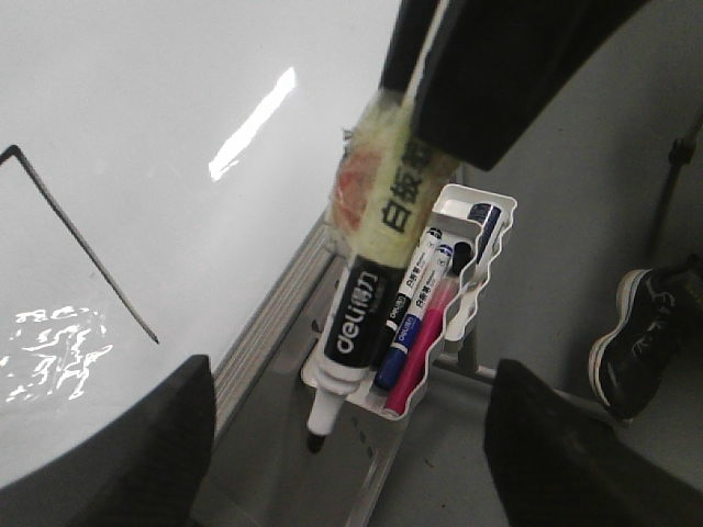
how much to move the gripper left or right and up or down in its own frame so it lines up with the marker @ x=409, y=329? 50 mm right, then 147 mm down
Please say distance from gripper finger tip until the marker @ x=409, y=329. 325 mm
